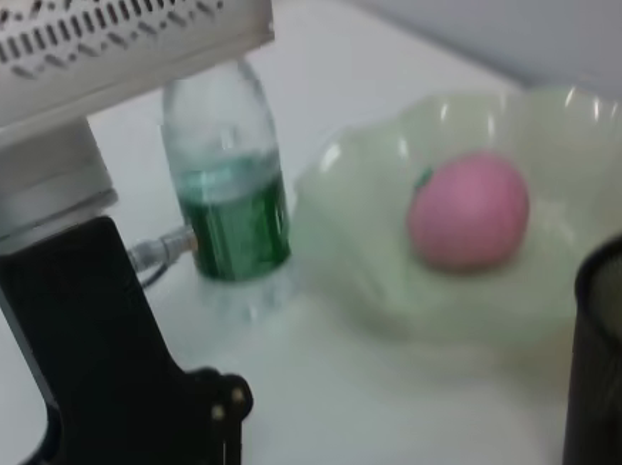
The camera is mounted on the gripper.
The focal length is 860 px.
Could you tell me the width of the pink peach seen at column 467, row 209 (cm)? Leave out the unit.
6.4
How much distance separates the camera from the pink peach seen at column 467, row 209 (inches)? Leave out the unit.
18.2
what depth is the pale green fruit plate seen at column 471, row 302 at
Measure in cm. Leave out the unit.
47.4
